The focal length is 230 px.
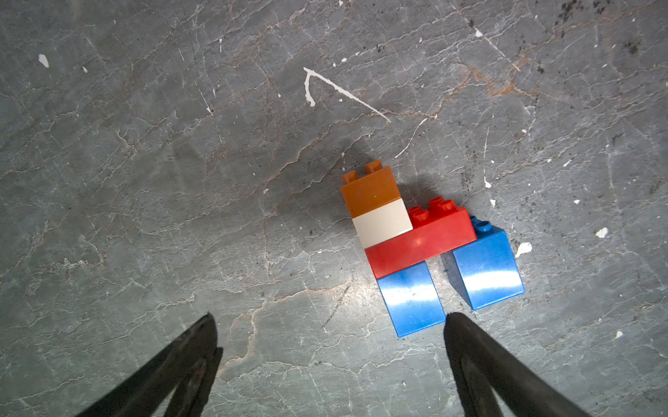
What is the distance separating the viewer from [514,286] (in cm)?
13.6

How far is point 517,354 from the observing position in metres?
0.172

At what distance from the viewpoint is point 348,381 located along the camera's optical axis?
0.184m

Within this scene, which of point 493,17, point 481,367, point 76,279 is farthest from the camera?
point 76,279

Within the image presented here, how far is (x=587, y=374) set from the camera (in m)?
0.170

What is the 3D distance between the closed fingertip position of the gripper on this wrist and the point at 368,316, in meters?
0.092

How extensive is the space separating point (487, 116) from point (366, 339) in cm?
17.2

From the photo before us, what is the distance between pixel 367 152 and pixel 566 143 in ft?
0.427

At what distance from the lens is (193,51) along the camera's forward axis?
166 mm

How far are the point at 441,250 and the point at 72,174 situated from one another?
0.902 ft

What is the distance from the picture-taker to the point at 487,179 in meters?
0.161

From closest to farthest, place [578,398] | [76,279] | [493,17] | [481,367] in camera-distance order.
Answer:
[481,367], [493,17], [578,398], [76,279]

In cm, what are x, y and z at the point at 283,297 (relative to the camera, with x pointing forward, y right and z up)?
(18.1, -3.9, -7.0)

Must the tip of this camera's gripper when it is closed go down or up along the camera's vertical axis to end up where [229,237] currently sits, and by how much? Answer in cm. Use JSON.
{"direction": "up", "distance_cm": 2.4}

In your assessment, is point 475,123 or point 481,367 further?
point 475,123

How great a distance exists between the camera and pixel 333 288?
0.581 feet

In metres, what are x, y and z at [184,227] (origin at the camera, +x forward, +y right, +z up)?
(0.181, -0.115, -0.019)

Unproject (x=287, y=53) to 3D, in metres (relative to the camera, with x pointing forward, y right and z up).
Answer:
(0.162, -0.032, 0.095)

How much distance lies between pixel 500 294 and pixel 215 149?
206mm

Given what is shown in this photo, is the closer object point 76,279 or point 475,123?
point 475,123

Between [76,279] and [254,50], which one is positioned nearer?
[254,50]

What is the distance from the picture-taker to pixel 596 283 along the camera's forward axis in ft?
0.533

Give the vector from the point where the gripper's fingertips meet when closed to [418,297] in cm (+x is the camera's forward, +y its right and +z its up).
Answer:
(4.6, 5.1, -0.4)

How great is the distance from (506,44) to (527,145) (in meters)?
0.063

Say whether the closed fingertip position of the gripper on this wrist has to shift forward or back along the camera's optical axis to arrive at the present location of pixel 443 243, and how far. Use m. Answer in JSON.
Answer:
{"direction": "forward", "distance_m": 0.041}

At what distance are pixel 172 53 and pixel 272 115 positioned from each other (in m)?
0.083

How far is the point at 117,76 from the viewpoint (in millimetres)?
172
